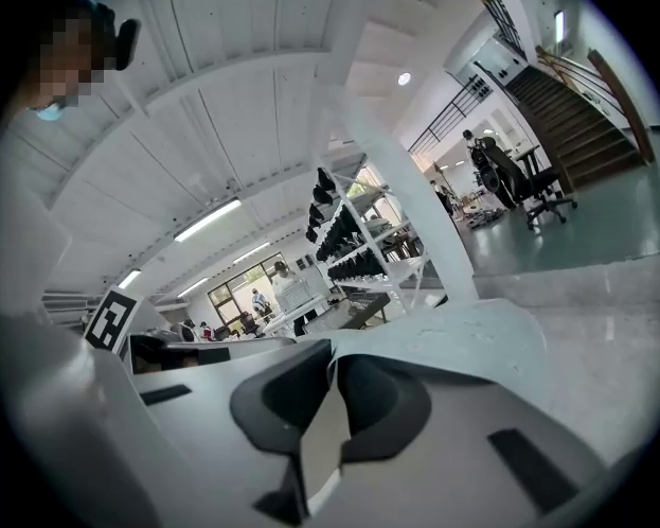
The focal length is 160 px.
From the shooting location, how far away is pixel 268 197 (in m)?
3.066

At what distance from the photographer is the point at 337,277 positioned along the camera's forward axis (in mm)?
2638

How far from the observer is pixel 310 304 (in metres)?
1.808

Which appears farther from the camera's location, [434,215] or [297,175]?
[297,175]

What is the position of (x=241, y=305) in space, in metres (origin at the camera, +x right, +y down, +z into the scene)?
(-2.664, 1.252, 4.415)

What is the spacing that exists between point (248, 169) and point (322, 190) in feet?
4.822

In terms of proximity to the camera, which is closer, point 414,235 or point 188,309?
point 414,235

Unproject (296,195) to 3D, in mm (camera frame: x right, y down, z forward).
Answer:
(-800, -1598, 3564)

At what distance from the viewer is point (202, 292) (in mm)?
4259

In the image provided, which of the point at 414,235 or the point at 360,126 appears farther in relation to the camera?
the point at 414,235

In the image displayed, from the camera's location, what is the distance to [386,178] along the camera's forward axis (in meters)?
1.269

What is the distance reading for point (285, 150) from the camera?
2.085m

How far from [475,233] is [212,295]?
21.737 feet

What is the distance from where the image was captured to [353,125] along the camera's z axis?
1.218 metres

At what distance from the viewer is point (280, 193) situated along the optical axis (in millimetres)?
3143

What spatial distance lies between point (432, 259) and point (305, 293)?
57.46 inches

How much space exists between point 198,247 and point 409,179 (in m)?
4.163

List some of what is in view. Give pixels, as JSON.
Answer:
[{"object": "tablecloth", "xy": [469, 334]}]
